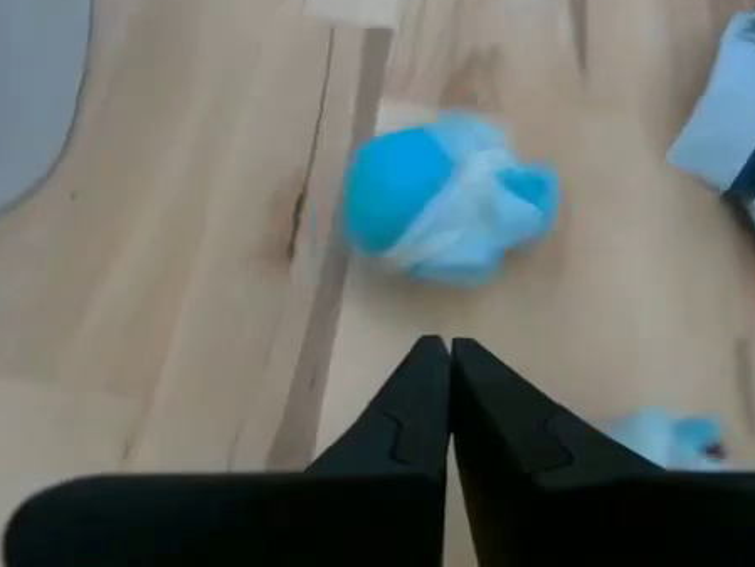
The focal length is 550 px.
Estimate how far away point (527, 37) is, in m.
0.199
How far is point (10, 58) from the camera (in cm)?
17.4
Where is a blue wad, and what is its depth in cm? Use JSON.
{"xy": [441, 201], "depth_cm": 13.8}
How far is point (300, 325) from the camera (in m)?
0.152
